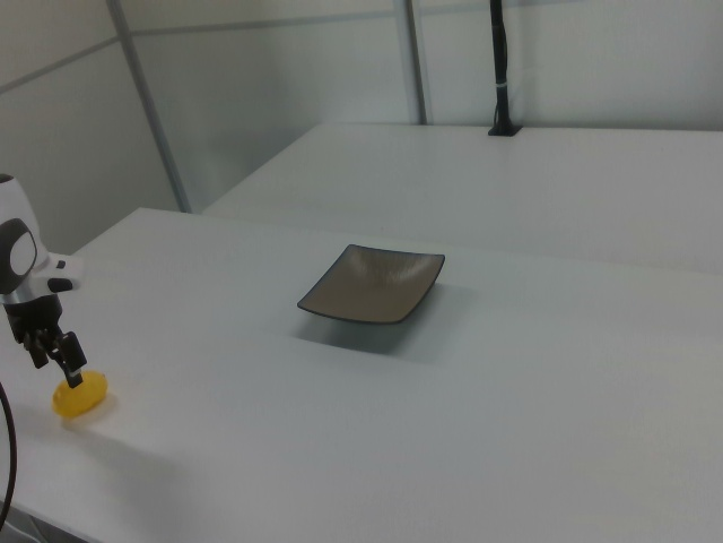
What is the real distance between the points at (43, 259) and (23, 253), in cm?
9.1
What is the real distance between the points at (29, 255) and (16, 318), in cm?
14.1
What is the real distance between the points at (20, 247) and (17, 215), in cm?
5.7
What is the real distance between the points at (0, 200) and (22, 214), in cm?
3.9
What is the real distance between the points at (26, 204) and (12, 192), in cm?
3.1
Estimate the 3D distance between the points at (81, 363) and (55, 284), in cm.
13.8
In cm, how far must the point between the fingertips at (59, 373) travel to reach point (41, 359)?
4.5
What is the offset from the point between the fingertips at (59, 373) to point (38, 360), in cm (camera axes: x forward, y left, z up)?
1.3, 3.9, 2.0
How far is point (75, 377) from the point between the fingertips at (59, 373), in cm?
6.0
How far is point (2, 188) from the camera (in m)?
0.91
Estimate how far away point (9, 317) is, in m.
1.01
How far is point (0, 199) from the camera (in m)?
0.91
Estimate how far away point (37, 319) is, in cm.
101.5
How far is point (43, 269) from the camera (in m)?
0.99
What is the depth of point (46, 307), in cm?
101.9
